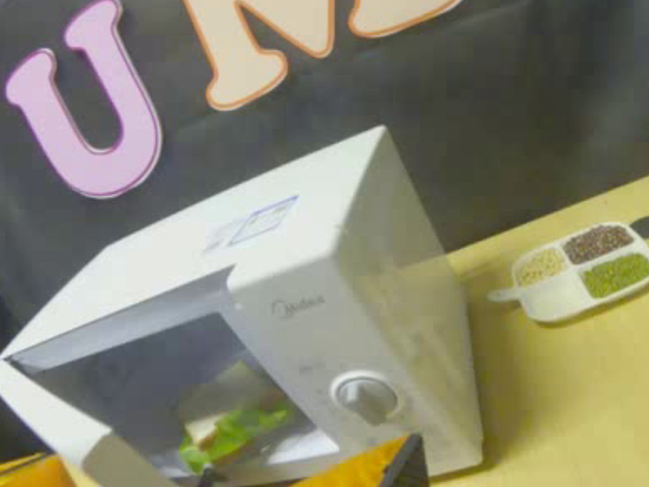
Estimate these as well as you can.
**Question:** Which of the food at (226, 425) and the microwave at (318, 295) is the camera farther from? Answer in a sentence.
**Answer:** Of the food at (226, 425) and the microwave at (318, 295), the camera is farther from the food.

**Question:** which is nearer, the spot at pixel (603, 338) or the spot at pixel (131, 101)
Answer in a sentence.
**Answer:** Of the spot at pixel (603, 338) and the spot at pixel (131, 101), the shallower in depth is the spot at pixel (603, 338).

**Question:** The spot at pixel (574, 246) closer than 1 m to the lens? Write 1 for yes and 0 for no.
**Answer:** 1

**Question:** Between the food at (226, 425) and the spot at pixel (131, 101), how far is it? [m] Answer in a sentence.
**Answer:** The straight-line distance between the spot at pixel (131, 101) and the food at (226, 425) is 0.497 m.

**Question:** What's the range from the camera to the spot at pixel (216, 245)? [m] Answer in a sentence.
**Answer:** The spot at pixel (216, 245) lies at roughly 0.397 m from the camera.

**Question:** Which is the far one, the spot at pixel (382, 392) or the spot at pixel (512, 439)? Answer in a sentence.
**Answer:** Of the spot at pixel (382, 392) and the spot at pixel (512, 439), the camera is farther from the spot at pixel (512, 439).

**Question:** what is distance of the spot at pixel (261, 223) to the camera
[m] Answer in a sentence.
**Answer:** The camera is separated from the spot at pixel (261, 223) by 0.386 m.

